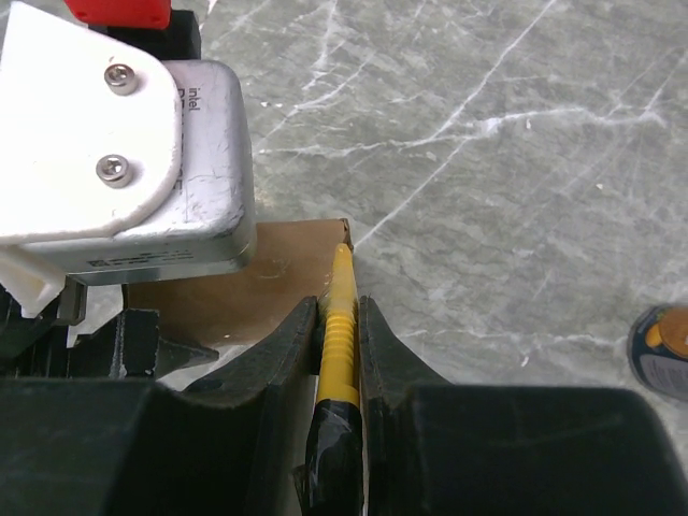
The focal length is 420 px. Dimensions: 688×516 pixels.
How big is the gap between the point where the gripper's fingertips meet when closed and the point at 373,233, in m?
0.18

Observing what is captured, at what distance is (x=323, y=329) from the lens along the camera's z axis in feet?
0.42

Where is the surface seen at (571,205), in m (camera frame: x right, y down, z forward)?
(0.176, -0.040, 0.336)

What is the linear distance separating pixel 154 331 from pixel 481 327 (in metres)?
0.25

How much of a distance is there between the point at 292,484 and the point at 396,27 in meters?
0.33

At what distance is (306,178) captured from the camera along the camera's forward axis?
0.32 m

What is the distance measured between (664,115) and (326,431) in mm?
401

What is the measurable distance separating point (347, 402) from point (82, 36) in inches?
3.91

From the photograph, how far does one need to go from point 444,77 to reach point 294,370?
30.6 cm

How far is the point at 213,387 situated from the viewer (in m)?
0.07

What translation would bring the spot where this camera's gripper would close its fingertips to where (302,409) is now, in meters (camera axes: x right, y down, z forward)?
(-0.006, 0.016, -0.055)

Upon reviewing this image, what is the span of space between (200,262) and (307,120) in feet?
0.74

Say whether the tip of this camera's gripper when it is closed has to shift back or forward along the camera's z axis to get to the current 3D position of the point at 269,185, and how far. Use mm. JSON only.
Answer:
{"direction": "forward", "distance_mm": 165}

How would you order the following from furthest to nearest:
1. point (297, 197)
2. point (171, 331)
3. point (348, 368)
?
point (297, 197)
point (171, 331)
point (348, 368)

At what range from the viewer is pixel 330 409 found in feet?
0.30

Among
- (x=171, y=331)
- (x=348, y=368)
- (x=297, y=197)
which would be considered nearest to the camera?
(x=348, y=368)

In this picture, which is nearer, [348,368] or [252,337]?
[348,368]

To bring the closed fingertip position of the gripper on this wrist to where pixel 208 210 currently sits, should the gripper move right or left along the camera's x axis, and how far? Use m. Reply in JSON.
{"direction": "left", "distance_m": 0.028}

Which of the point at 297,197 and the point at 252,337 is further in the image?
the point at 297,197

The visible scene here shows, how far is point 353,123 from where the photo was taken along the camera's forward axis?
0.32 metres

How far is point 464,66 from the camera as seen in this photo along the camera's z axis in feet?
1.09

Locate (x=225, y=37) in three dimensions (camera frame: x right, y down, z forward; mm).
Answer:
(-95, -164, 314)

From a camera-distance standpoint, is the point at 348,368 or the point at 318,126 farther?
the point at 318,126

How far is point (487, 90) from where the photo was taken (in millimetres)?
333

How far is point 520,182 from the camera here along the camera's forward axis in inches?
13.11

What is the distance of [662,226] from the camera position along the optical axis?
1.127 ft

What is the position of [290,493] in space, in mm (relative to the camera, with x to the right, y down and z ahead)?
(-12, 46, 81)
